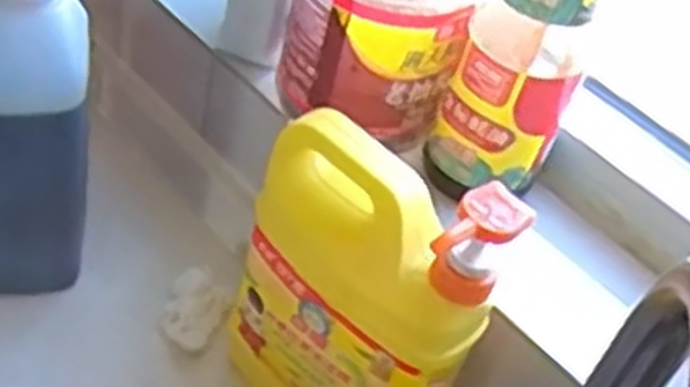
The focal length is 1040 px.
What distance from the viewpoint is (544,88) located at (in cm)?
61.2

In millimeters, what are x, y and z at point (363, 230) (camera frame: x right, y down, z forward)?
(9, 20, 575)

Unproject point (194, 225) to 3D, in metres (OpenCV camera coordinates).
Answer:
(-0.116, 0.025, 0.800)

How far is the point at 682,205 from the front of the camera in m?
0.644

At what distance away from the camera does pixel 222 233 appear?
78.7 cm

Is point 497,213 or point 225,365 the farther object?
point 225,365

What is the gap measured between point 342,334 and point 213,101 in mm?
239

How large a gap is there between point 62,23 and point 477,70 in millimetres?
236

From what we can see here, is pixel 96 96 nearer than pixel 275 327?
No

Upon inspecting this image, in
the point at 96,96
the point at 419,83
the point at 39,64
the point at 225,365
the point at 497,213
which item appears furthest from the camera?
the point at 96,96

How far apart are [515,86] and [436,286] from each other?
5.01 inches

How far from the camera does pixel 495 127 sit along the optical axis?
62.1cm

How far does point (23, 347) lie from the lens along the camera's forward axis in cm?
67.9

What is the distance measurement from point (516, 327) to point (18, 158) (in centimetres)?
31.6

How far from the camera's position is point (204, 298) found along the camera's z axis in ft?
2.364

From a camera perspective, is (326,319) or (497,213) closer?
(497,213)

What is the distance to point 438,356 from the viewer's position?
570mm

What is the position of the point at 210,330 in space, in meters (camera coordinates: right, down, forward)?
(-0.093, 0.095, 0.717)

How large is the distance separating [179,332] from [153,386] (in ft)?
0.140

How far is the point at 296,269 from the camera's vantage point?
0.597m

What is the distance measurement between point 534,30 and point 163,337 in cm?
31.0

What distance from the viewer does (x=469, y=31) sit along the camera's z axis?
62.1 centimetres

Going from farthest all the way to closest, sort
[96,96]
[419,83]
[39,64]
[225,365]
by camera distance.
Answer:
[96,96] > [225,365] > [419,83] > [39,64]
